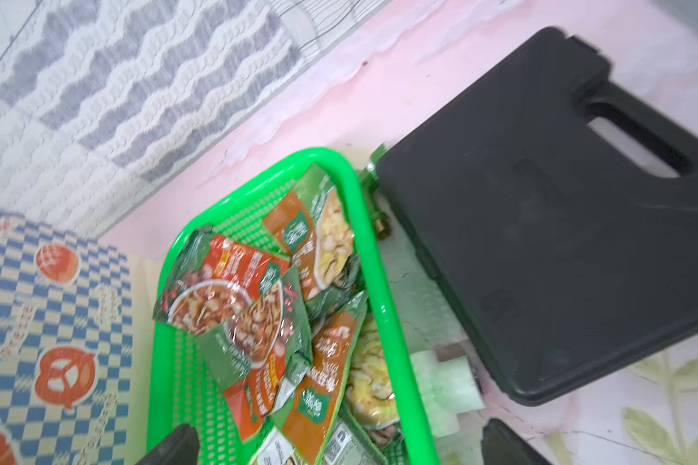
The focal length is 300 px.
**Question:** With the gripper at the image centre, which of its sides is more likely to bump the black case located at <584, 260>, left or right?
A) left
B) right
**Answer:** B)

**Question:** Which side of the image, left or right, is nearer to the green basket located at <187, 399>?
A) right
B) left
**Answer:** B)

